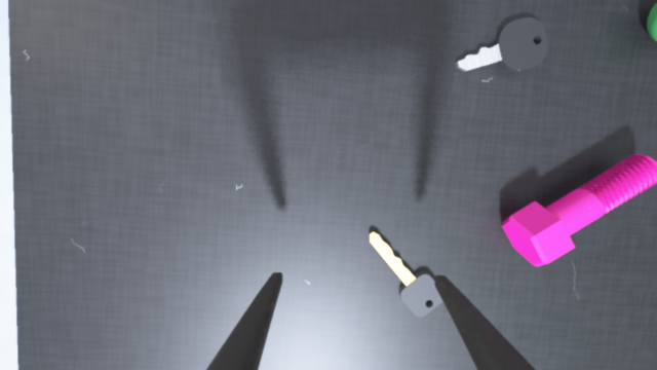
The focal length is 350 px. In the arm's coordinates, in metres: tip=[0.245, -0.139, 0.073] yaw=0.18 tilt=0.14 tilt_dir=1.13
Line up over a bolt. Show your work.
Bolt: at (576, 210)
Spot straight below the gripper: (348, 253)
Offset right in the picture ≈ 0.100 m
Offset up in the picture ≈ 0.025 m
Picture right, in the arm's axes = (cos(yaw), sin(yaw)) = (cos(0.18), sin(0.18)) = (0.984, 0.179)
Picture up, in the arm's axes = (-sin(yaw), cos(yaw)) = (-0.179, 0.984)
Move = offset right × picture right + offset up × picture up = 0.100 × (0.984, 0.179) + 0.025 × (-0.179, 0.984) = (0.094, 0.042) m
New position = tip + move = (0.245, -0.139) + (0.094, 0.042) = (0.339, -0.097) m
Distance to move = √(0.094² + 0.042²) = 0.103 m
Lined up before the move (within 0.02 m)? 0.103 ≥ 0.02, so no
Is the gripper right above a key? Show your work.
Key: at (413, 285)
Spot straight below the gripper: (348, 253)
Offset right in the picture ≈ 0.032 m
Offset up in the picture ≈ -0.015 m
Picture right, in the arm's axes = (cos(yaw), sin(yaw)) = (cos(0.18), sin(0.18)) = (0.984, 0.179)
Picture up, in the arm's axes = (-sin(yaw), cos(yaw)) = (-0.179, 0.984)
Move = offset right × picture right + offset up × picture up = 0.032 × (0.984, 0.179) + (-0.015) × (-0.179, 0.984) = (0.034, -0.009) m
New position = tip + move = (0.245, -0.139) + (0.034, -0.009) = (0.279, -0.148) m
Distance to move = √(0.034² + (-0.009)²) = 0.035 m
Lined up (within 0.02 m)? 0.035 ≥ 0.02, so no
